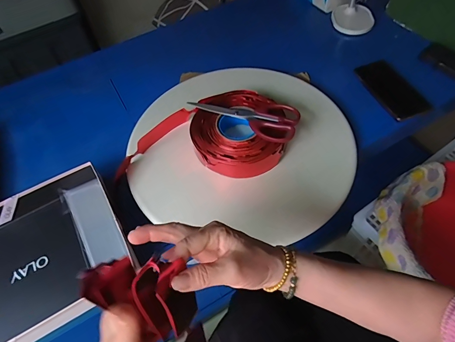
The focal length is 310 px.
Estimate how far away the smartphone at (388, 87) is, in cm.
62.7
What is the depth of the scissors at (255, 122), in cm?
54.6
